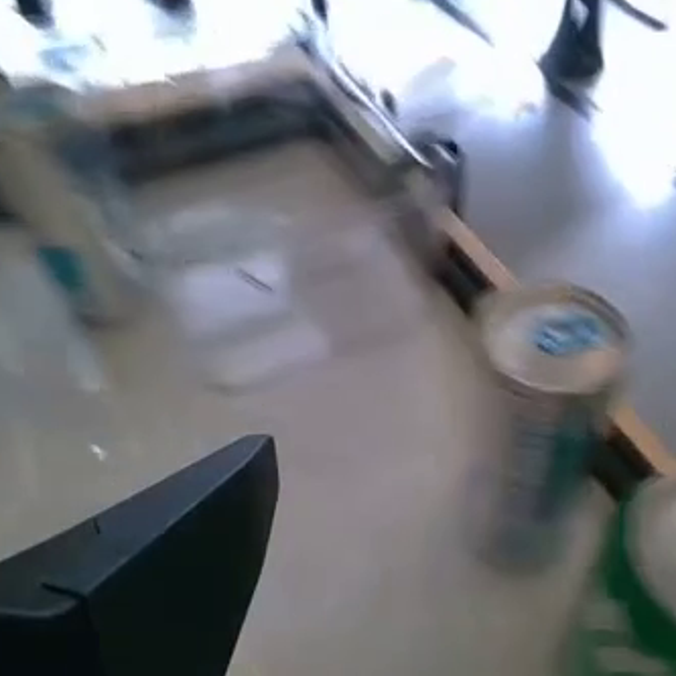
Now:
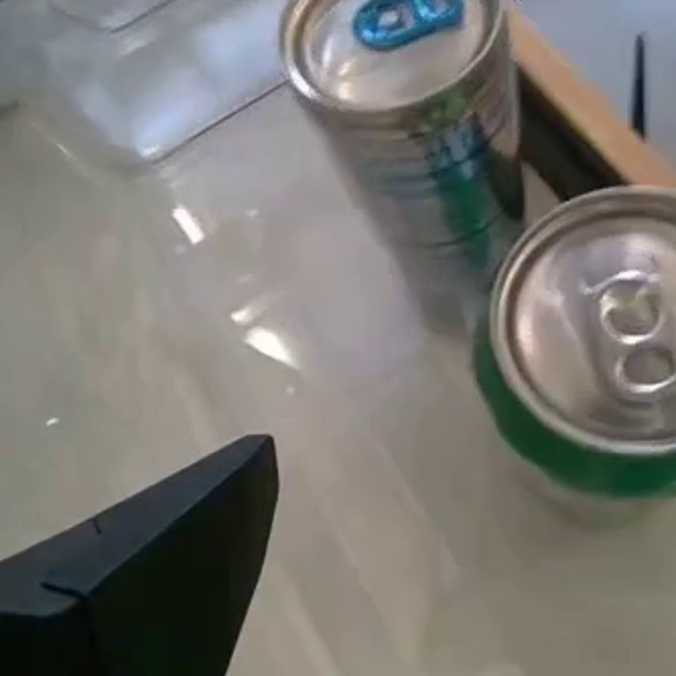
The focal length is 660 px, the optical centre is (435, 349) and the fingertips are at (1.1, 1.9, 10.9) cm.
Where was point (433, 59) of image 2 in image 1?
[581, 369]
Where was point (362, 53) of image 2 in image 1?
[533, 348]
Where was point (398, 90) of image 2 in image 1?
[549, 379]
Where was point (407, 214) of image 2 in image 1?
[517, 458]
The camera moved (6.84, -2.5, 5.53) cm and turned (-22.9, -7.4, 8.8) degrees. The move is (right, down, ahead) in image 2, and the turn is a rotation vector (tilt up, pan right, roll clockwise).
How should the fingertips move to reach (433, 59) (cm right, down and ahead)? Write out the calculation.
Same point in image 1: (581, 369)
Lens distortion: small
With the camera's turn undone = (581, 369) rotated by (22.9, 7.4, -8.8) degrees = (670, 56)
Parallax in x = 670 - 433 = 237 px
Pixels from centre = 670 - 435 = 235 px
Depth = (focal length * move right - pixels from centre * move ahead) / parallax = (660 * 6.84 - 235 * 5.53) / 237 = (4514.4 - 1299.55) / 237 = 3214.85 / 237 = 13.6 cm
Right of the camera = (x - centre x) * depth / focal length = (433 - 435) * 13.6 / 660 = 0.0 cm
Down from the camera = (y - centre y) * depth / focal length = (59 - 349) * 13.6 / 660 = -6.0 cm
Offset = (right, down, depth) - fingertips = (0.0, -6.0, 13.6) - (1.1, 1.9, 10.9) = (-1.1, -7.9, 2.7) cm
Between the fingers? no
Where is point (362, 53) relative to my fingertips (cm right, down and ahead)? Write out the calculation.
Same point in image 1: (533, 348)
Lens distortion: small
With the camera's turn undone = (533, 348) rotated by (22.9, 7.4, -8.8) degrees = (613, 40)
Parallax in x = 613 - 362 = 251 px
Pixels from centre = 613 - 435 = 178 px
Depth = (focal length * move right - pixels from centre * move ahead) / parallax = (660 * 6.84 - 178 * 5.53) / 251 = (4514.4 - 984.34) / 251 = 3530.06 / 251 = 14.1 cm
Right of the camera = (x - centre x) * depth / focal length = (362 - 435) * 14.1 / 660 = -1.6 cm
Down from the camera = (y - centre y) * depth / focal length = (53 - 349) * 14.1 / 660 = -6.3 cm
Offset = (right, down, depth) - fingertips = (-1.6, -6.3, 14.1) - (1.1, 1.9, 10.9) = (-2.7, -8.2, 3.2) cm
Between the fingers? no
